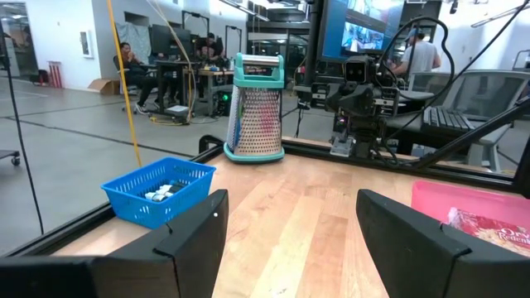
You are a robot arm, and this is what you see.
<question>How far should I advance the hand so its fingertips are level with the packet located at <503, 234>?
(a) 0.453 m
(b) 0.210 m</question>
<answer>b</answer>
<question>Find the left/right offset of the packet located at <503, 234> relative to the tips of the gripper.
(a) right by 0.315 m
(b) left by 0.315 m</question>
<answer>a</answer>
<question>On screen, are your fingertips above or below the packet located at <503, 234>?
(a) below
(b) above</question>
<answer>b</answer>
